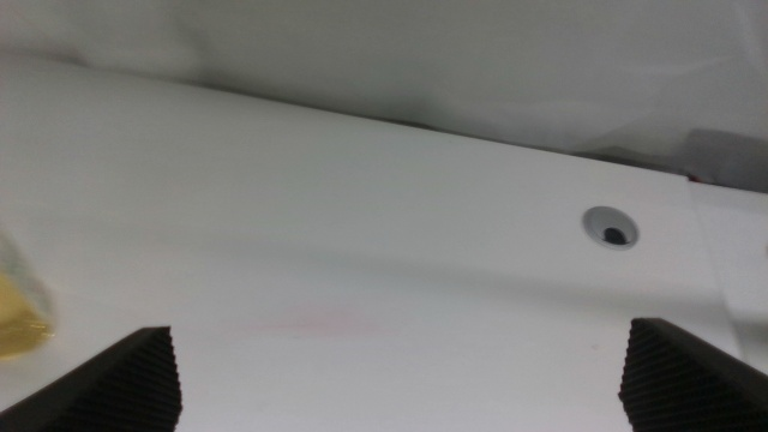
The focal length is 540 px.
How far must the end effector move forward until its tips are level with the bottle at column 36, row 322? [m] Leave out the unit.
0.257
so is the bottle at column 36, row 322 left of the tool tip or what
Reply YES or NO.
YES
